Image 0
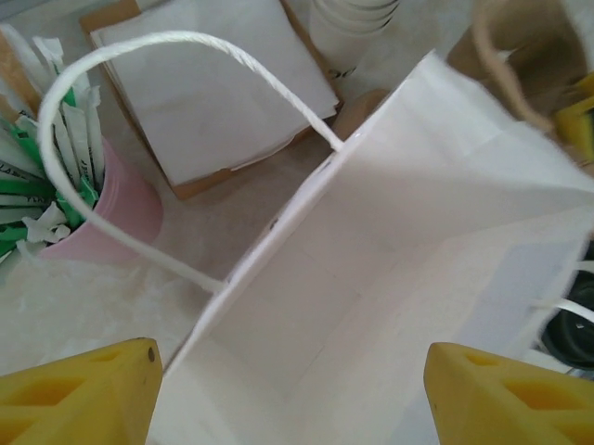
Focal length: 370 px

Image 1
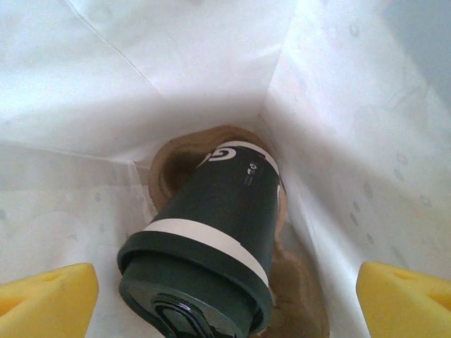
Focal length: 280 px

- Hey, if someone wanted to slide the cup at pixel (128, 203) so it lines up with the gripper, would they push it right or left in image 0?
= right
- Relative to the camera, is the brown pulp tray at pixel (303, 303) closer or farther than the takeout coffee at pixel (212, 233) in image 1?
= farther
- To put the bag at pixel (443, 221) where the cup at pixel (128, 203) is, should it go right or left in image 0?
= left
